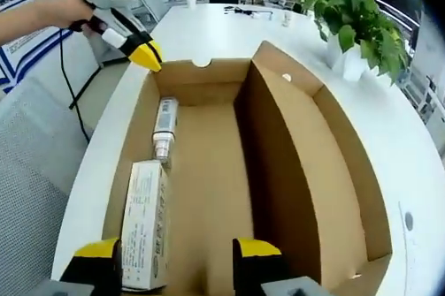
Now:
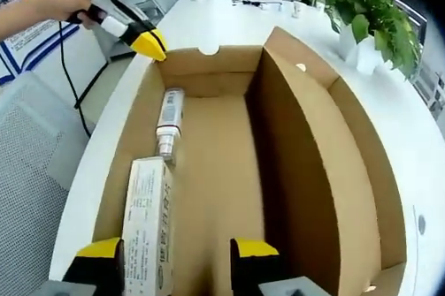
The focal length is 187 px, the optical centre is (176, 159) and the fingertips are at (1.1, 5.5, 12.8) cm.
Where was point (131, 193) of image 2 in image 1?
[131, 191]
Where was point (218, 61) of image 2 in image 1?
[210, 72]
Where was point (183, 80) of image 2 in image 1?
[177, 90]
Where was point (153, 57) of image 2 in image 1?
[150, 68]
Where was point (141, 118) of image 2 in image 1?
[140, 126]
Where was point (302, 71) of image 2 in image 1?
[287, 81]
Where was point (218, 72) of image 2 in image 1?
[209, 82]
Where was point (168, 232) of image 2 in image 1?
[163, 227]
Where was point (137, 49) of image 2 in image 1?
[134, 60]
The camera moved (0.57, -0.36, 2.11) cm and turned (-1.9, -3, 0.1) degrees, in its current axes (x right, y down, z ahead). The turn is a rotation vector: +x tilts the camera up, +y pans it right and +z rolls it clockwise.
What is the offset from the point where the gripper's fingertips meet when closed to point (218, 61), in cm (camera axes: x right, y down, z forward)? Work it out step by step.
In image 1: (210, 72)
Lens distortion: too large to triangulate
Estimated depth ~ 22.6 cm
Right of the camera ~ 5.8 cm
Down from the camera ~ -13.5 cm
Offset = (right, down, depth) - fingertips = (5.8, -13.5, 22.6) - (1.1, 5.5, 12.8) = (4.7, -19.0, 9.8) cm
Is that point where the fingertips would close? no
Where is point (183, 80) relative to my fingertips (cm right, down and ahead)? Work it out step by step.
In image 1: (177, 90)
Lens distortion: small
Without the rotation = (177, 90) rotated by (1.9, 3, -0.1) degrees = (187, 83)
Parallax in x = 187 - 183 = 4 px, too small to triangulate
Estimated depth ~ 26.0 cm
Right of the camera ~ 1.0 cm
Down from the camera ~ -11.7 cm
Offset = (right, down, depth) - fingertips = (1.0, -11.7, 26.0) - (1.1, 5.5, 12.8) = (-0.1, -17.2, 13.2) cm
Is that point where the fingertips would close? no
